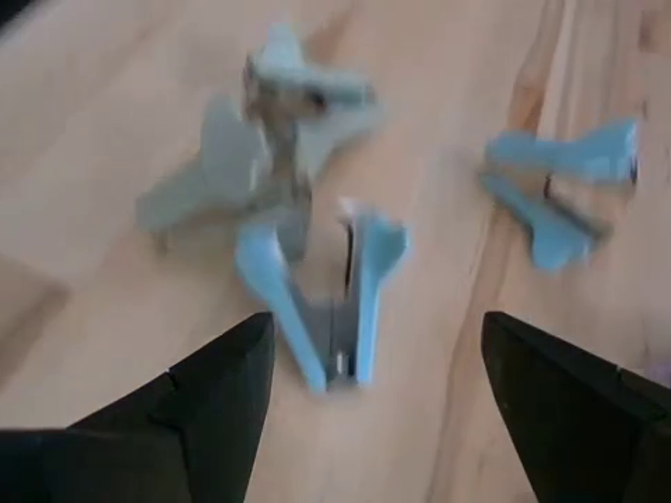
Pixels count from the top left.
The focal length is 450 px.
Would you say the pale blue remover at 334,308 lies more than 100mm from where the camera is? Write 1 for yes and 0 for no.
1
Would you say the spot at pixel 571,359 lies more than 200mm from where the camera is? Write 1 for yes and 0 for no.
0
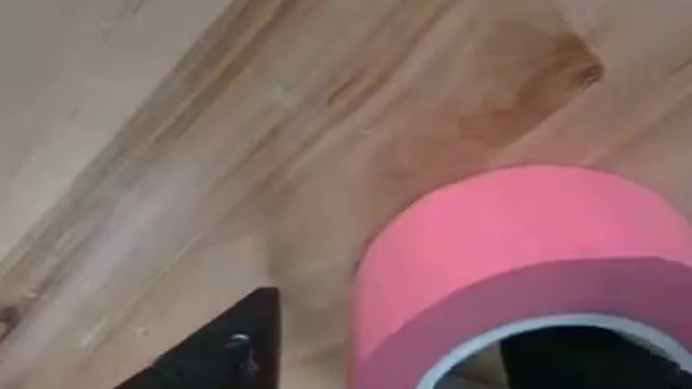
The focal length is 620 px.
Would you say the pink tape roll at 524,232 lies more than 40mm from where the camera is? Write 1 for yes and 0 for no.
1
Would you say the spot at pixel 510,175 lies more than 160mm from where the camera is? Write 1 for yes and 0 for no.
0
